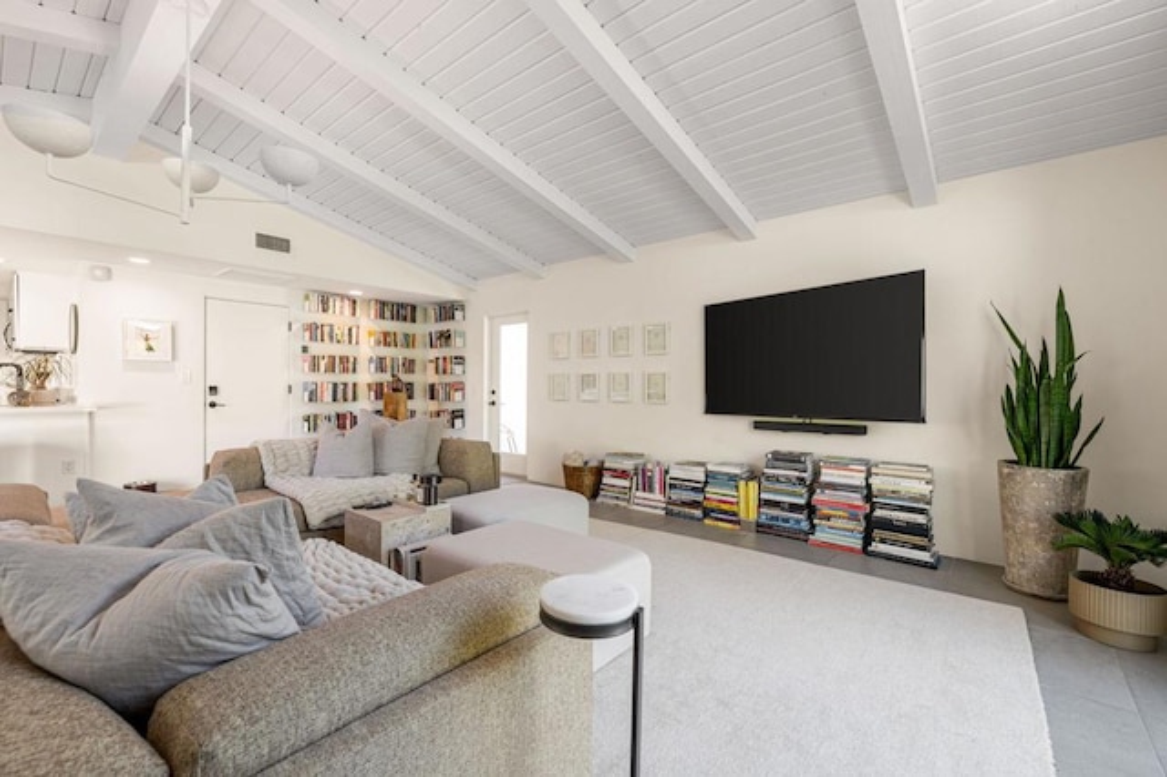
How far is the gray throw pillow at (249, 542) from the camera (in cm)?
119.0
